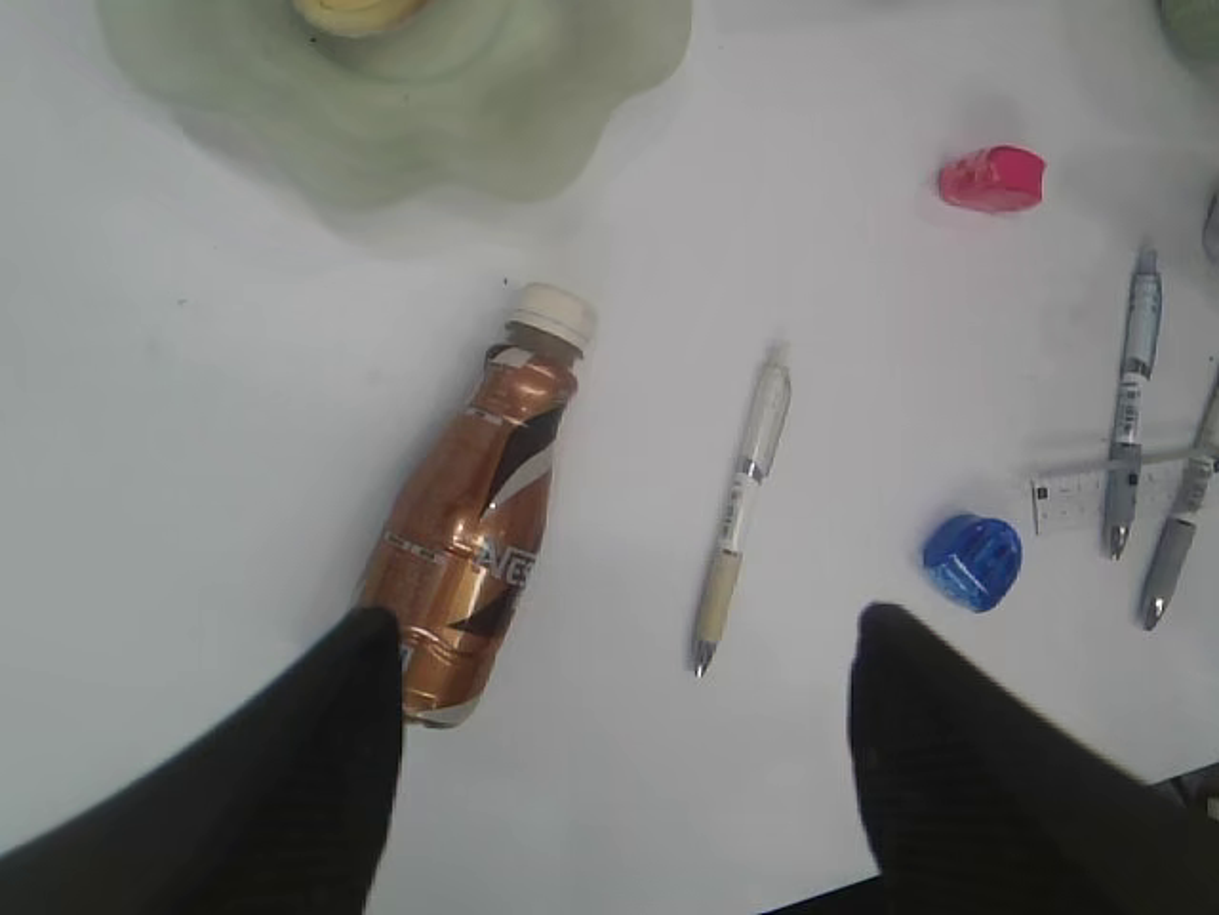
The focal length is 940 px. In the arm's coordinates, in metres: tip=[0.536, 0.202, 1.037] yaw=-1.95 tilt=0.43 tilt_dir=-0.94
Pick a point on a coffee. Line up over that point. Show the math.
Coffee: pixel (479, 544)
Going straight down, the gripper lands at: (474, 513)
Offset right in the picture ≈ 0.002 m
Offset up in the picture ≈ -0.011 m
Picture right, in the arm's axes = (cos(yaw), sin(yaw)) = (cos(-1.95), sin(-1.95)) = (-0.370, -0.929)
Picture up, in the arm's axes = (-sin(yaw), cos(yaw)) = (0.929, -0.370)
Move = offset right × picture right + offset up × picture up = 0.002 × (-0.370, -0.929) + (-0.011) × (0.929, -0.370) = (-0.011, 0.002) m
New position = tip + move = (0.536, 0.202) + (-0.011, 0.002) = (0.525, 0.204) m
Length of the move = √((-0.011)² + 0.002²) = 0.011 m
Lined up already (within 0.02 m)? 0.011 < 0.02, so yes
